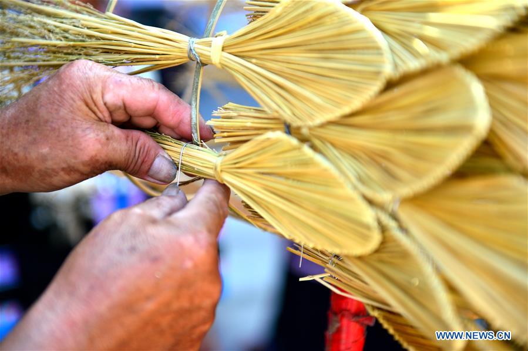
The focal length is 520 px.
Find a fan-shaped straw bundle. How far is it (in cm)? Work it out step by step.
Location: (387, 134)
Opposite edges: (218, 141), (488, 127)
Apparent span = √((488 - 218)² + (141 - 127)²) = 270 px
Actual span ≈ 16.0 cm
Distance from the camera = focal length · actual span / apparent span = 520 · 16.0 / 270 = 30.8 cm
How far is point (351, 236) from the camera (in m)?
0.330
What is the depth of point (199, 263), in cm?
33.7
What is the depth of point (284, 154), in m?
0.346
